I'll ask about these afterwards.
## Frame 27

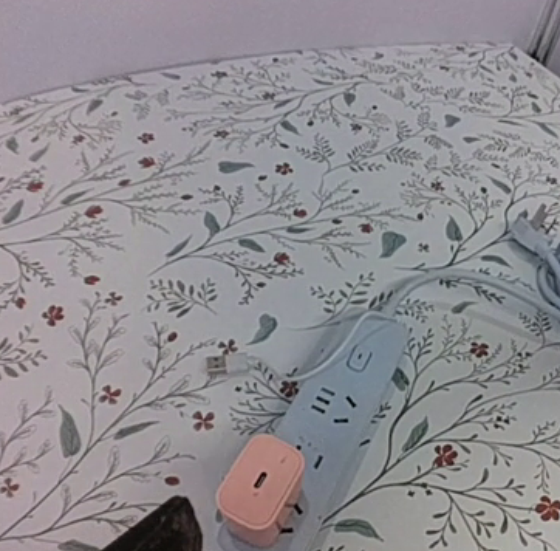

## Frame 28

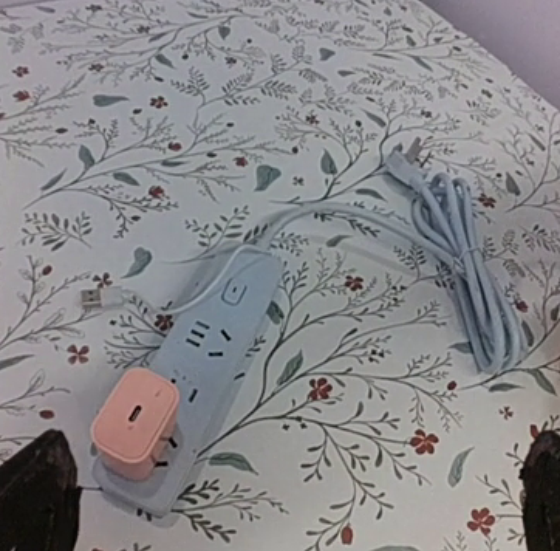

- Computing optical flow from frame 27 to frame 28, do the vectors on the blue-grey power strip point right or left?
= left
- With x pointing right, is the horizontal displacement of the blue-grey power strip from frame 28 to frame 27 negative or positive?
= positive
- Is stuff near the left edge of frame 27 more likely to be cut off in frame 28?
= yes
